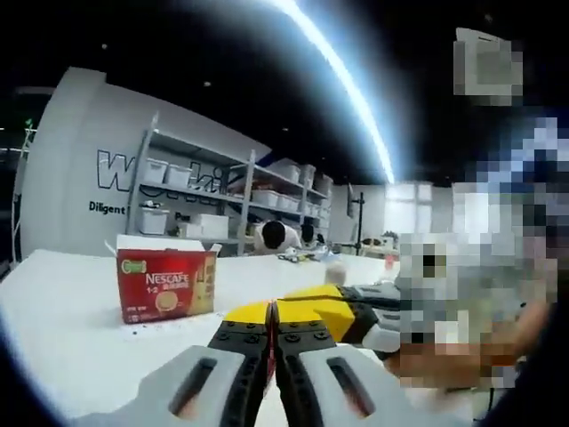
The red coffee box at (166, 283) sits 0.3m from the camera.
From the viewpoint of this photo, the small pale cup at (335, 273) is 0.6m away.
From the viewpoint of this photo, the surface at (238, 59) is 1.5m away.
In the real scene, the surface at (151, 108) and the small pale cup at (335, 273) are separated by 2.8m, point to point.
